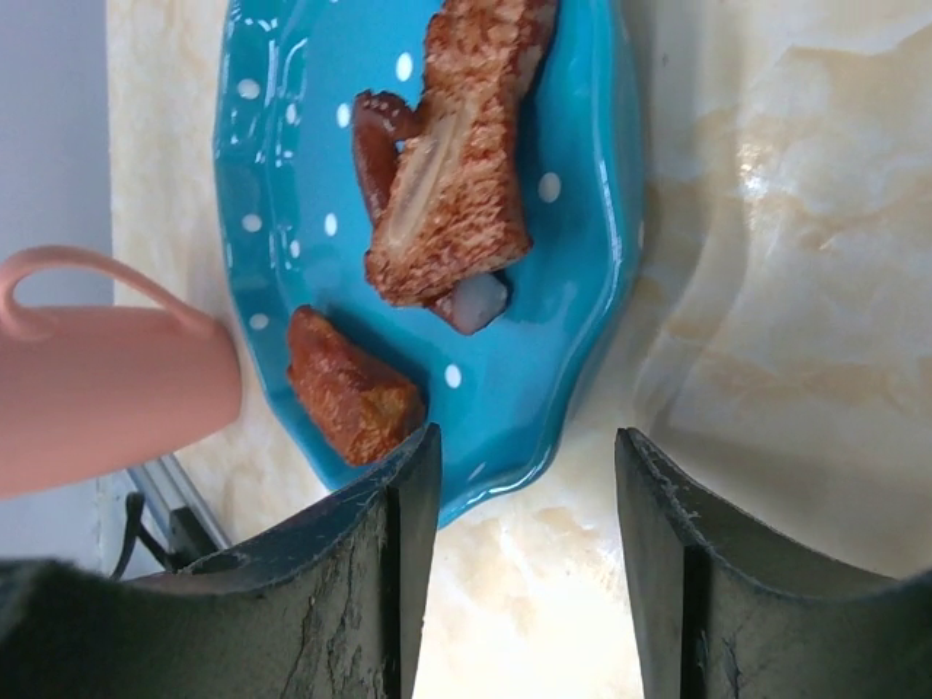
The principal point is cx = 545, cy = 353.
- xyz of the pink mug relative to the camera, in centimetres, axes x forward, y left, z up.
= [26.5, 19.3, -1.3]
